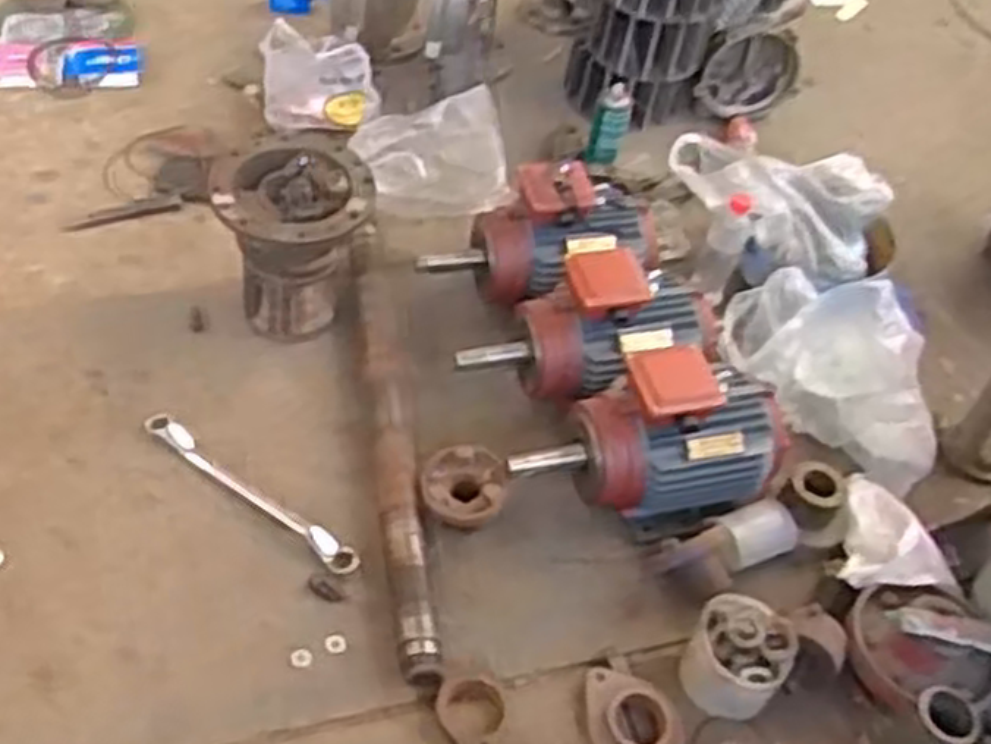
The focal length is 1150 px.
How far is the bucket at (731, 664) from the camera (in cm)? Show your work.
Opposite edges: (761, 601), (710, 717)
Real size ≈ 15.8 cm
Size in the image = sqrt((761 - 710)^2 + (717 - 601)^2) = 127 px
Depth = focal length * real size / size in the image = 1150 * 15.8 / 127 = 143.1 cm
